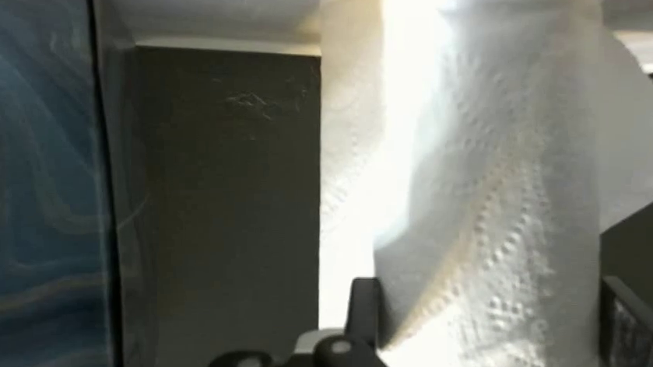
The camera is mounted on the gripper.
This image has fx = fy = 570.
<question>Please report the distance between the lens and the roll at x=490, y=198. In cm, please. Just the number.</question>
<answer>13.2</answer>
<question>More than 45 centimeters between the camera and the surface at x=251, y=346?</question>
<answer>no</answer>
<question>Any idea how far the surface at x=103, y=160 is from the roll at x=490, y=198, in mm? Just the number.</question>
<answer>89</answer>
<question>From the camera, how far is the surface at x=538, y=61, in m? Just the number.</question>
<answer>0.130</answer>
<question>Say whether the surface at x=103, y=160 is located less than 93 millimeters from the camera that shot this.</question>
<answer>no</answer>
